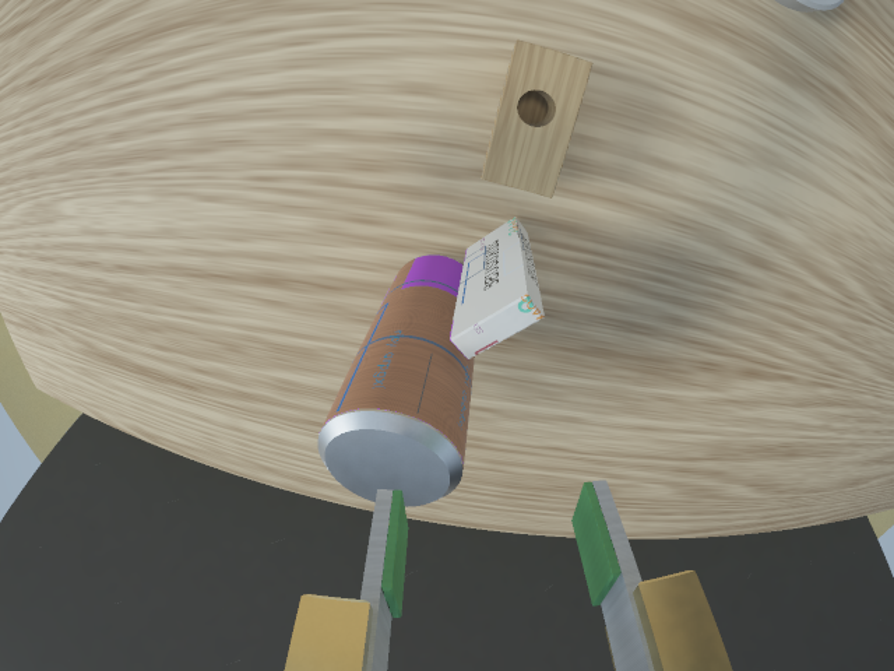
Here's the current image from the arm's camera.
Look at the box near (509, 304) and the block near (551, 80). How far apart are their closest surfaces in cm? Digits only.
2.4
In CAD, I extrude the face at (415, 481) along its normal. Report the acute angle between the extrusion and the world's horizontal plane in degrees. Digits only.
90
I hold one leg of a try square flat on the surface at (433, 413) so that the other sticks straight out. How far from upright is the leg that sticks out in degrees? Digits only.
90
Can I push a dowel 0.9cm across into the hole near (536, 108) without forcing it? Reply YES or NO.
YES.
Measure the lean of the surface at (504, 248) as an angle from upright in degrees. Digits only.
0
